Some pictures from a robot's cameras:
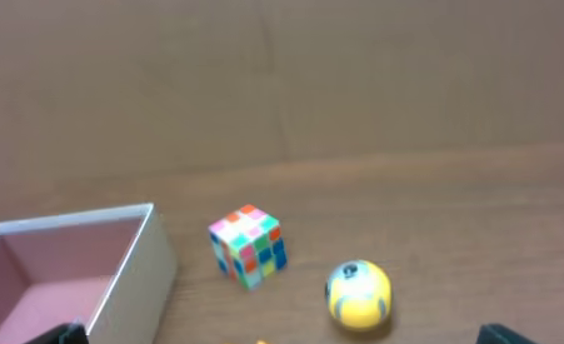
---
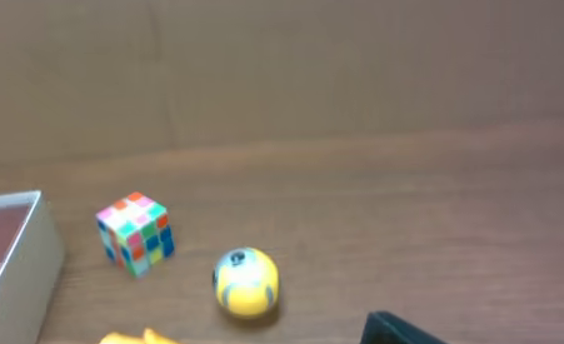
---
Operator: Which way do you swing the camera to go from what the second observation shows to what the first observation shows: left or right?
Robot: left
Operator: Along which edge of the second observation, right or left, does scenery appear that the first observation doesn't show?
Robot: right
